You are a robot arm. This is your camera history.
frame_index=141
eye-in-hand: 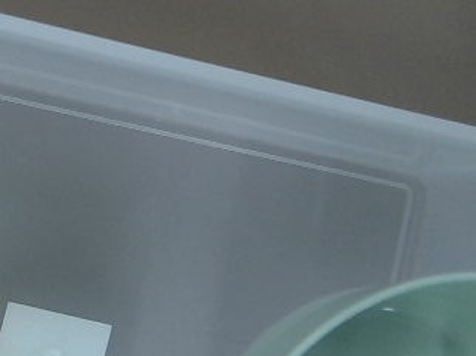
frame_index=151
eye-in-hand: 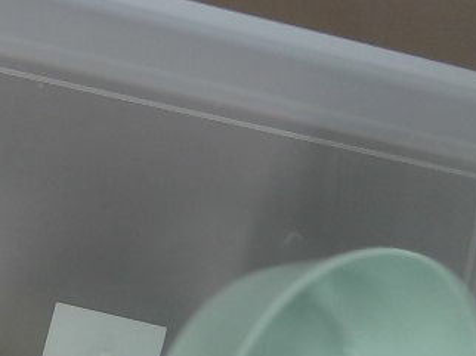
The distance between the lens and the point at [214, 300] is 27 cm.
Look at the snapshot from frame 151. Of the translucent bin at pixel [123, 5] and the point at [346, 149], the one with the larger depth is the point at [346, 149].
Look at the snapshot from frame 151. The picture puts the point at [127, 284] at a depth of 27 cm.
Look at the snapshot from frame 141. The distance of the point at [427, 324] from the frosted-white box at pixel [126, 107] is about 14 cm.
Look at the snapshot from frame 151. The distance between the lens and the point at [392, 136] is 29 cm.
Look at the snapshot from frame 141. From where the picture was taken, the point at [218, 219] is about 30 cm away.
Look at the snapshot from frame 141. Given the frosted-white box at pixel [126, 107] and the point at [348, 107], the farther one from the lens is the frosted-white box at pixel [126, 107].
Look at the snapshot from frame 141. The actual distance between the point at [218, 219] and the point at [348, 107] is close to 11 cm.
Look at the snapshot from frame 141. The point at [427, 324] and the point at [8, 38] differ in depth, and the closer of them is the point at [8, 38].
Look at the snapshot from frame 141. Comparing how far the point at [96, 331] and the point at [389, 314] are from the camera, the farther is the point at [96, 331].
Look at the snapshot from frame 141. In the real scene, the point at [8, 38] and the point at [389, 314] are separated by 15 cm, point to point.
